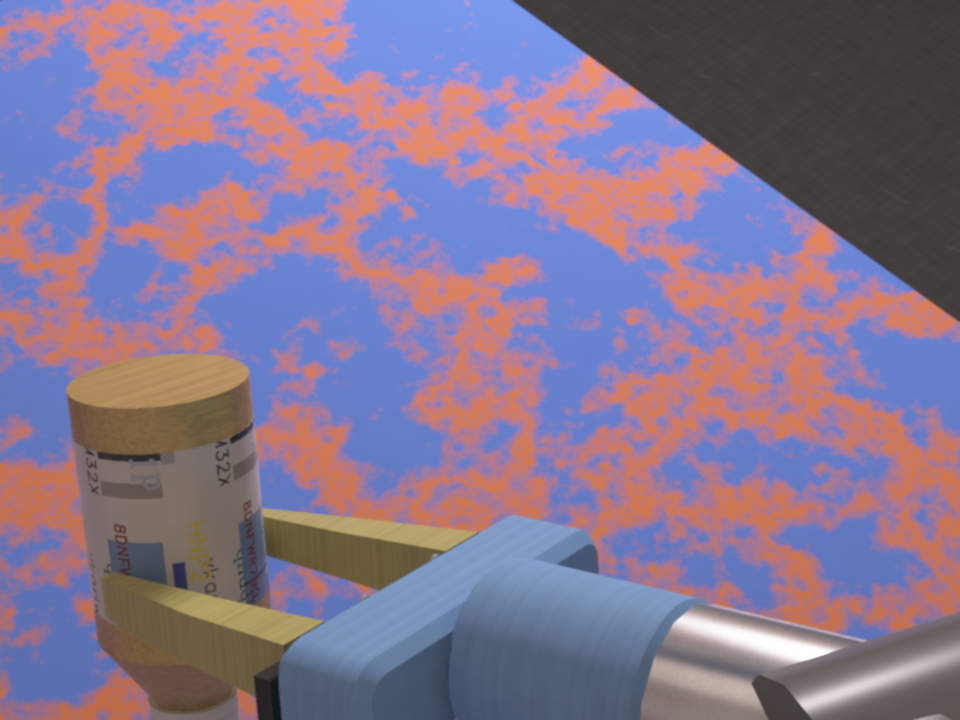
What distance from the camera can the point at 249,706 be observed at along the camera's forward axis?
2.395 ft

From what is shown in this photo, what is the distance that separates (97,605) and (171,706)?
0.143 ft

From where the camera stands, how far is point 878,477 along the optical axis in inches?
32.00

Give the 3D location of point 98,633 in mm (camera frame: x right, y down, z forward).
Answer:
(-126, 90, 565)

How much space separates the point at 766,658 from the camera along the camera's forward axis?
1.411 ft

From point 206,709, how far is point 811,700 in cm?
24.6

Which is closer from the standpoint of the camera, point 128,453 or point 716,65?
point 128,453

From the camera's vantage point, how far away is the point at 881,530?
0.79 meters

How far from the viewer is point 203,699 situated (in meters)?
0.57

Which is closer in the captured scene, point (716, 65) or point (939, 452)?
point (939, 452)

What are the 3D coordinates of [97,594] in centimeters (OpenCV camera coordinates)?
(-12.4, 7.6, 55.7)

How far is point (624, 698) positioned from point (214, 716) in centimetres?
18.6

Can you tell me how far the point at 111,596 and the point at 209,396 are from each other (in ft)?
0.23

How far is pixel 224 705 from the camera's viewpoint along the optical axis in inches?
22.73

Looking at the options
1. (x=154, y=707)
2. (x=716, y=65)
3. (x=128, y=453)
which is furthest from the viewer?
(x=716, y=65)

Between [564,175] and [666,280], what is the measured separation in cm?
9.0

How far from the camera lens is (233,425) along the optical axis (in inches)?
21.37

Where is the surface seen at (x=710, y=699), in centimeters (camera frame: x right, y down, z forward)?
(5.8, 8.5, 43.0)

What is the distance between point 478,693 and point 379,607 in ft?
0.13

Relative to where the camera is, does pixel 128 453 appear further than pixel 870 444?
No

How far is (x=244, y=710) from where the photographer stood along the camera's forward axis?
2.391 ft

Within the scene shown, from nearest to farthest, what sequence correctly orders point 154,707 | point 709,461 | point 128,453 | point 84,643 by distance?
1. point 128,453
2. point 154,707
3. point 84,643
4. point 709,461

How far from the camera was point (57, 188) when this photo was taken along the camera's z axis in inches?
36.06
